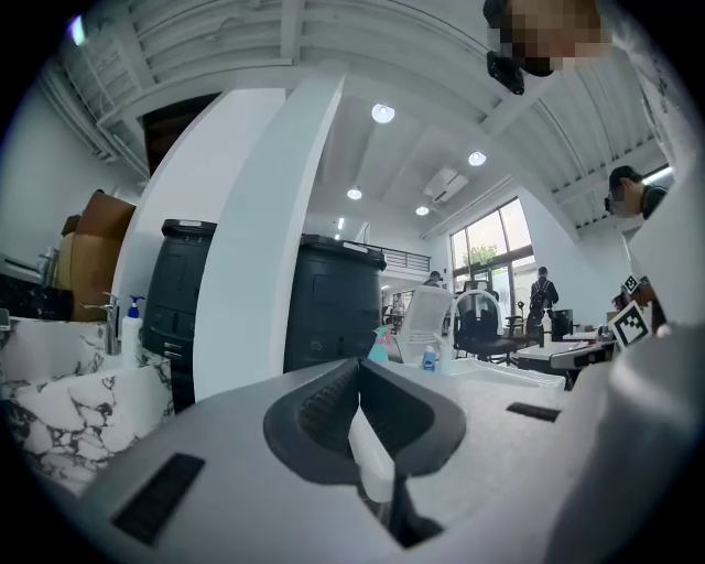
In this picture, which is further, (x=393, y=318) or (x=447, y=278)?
(x=447, y=278)

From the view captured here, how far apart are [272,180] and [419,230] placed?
6.917m

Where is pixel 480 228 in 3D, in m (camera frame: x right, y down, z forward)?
(4.285, -1.745, 4.728)

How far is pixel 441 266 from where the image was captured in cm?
601.9

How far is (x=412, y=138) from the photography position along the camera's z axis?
11.057 feet

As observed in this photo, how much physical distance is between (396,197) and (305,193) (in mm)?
5865

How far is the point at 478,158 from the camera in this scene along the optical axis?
3.165 m

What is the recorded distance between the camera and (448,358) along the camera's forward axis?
573mm

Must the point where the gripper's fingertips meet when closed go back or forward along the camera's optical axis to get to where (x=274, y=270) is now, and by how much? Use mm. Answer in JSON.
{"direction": "forward", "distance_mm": 281}

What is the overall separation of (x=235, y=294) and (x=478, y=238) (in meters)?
6.525

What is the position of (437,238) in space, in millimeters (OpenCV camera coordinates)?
(3418, -1701, 6311)

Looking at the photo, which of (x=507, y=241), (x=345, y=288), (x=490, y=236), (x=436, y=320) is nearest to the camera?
(x=345, y=288)

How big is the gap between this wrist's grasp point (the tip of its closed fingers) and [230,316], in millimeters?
388

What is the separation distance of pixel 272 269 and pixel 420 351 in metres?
0.985

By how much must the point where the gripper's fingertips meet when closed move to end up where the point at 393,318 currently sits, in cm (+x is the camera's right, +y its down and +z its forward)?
(117.7, 113.1, 476.7)

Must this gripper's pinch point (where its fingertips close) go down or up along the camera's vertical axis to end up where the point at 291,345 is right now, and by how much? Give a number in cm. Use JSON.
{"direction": "down", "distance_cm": 21.5}

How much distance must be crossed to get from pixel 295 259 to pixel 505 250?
18.692 feet

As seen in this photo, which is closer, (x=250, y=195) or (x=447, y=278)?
(x=250, y=195)

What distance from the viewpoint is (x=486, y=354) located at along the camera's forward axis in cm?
117.3

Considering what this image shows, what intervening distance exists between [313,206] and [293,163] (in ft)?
18.341

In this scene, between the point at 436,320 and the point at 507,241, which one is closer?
the point at 436,320

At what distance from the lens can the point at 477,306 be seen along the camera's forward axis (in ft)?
5.251

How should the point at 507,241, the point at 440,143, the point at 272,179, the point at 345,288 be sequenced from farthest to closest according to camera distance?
the point at 507,241, the point at 440,143, the point at 345,288, the point at 272,179

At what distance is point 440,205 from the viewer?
537.2 centimetres

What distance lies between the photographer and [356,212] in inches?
227.61

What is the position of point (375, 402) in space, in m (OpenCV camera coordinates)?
(0.012, 0.074, 0.086)

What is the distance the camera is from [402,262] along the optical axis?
6120 mm
